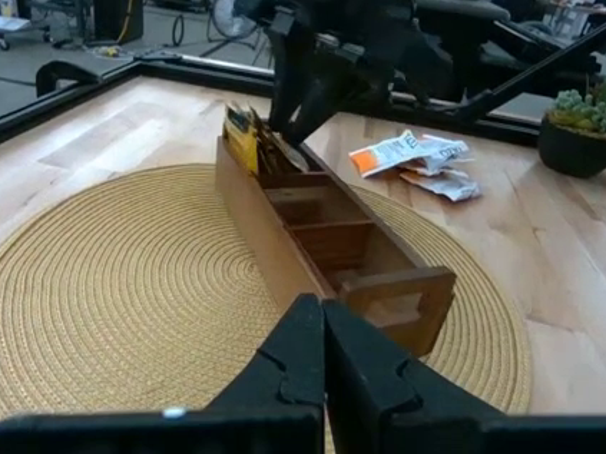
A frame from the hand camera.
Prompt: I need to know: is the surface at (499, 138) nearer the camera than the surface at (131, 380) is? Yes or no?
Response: no

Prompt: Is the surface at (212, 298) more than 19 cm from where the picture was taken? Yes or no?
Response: yes

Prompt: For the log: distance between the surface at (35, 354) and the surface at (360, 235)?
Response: about 20.3 cm

